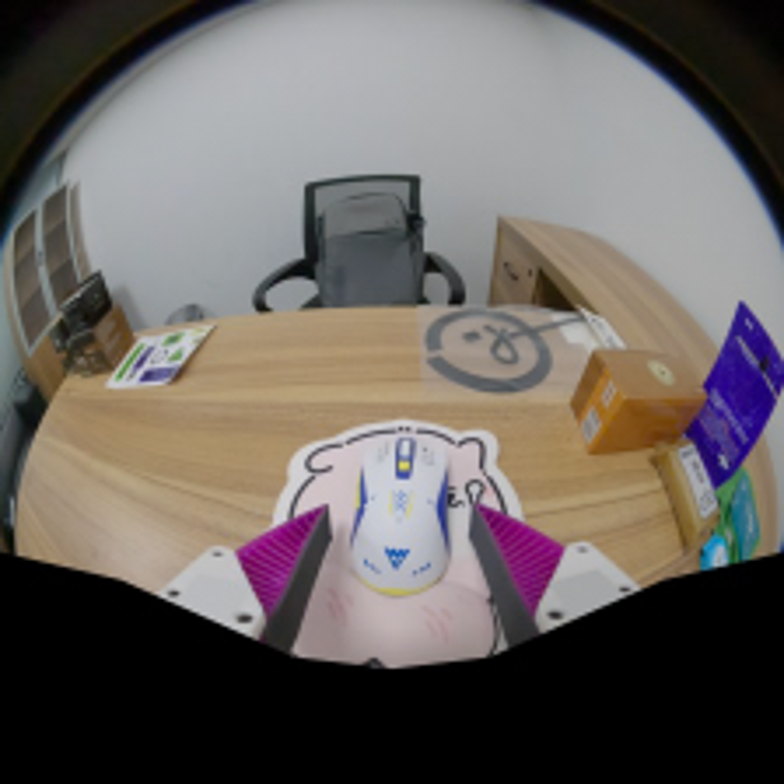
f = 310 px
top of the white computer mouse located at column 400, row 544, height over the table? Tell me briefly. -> It reaches 45 mm.
